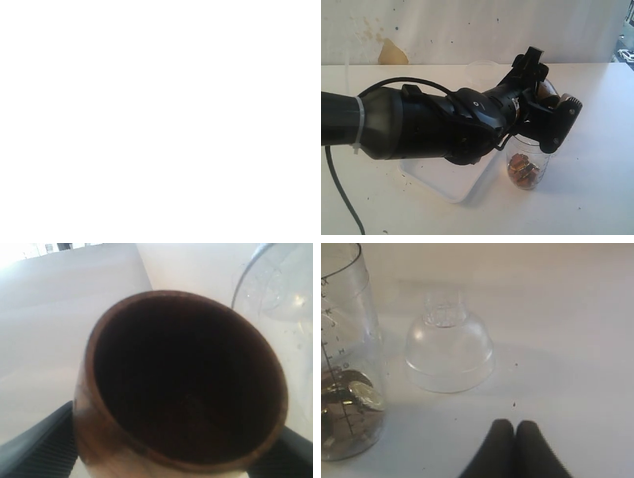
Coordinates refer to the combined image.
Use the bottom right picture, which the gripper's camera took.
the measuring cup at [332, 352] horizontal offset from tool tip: left by 10.8 centimeters
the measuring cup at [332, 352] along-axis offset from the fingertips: 12.5 centimeters
